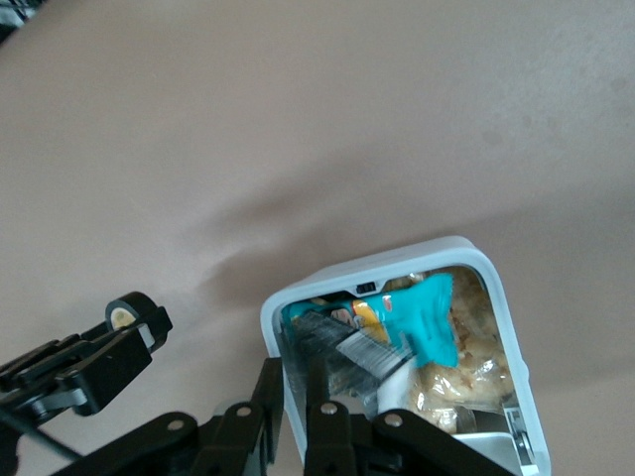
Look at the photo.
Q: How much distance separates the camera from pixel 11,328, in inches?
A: 19.4 inches.
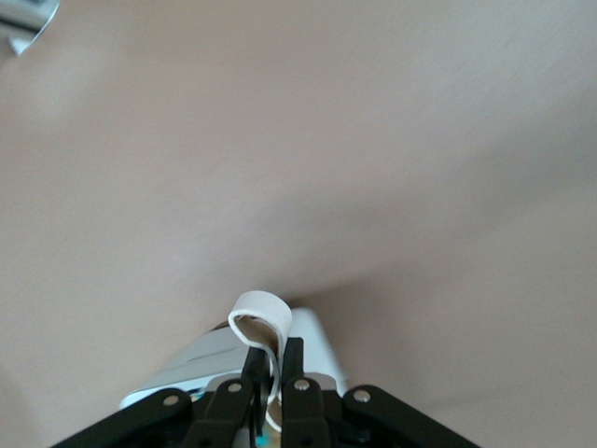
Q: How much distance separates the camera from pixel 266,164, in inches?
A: 13.1 inches.
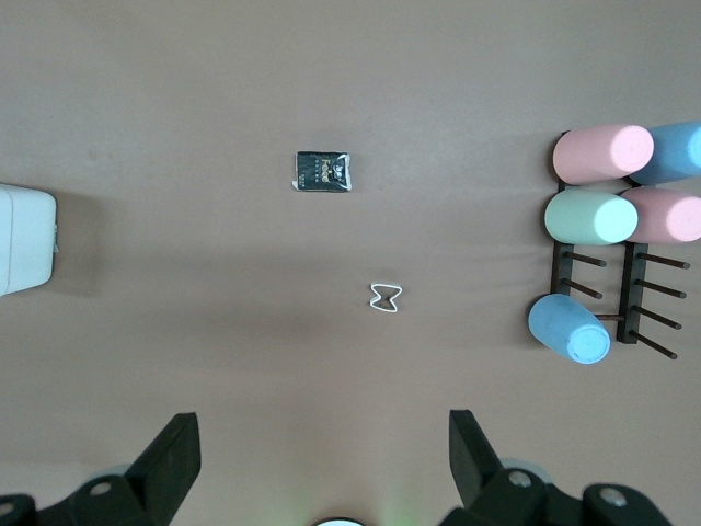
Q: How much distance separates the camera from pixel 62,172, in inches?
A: 24.7 inches.
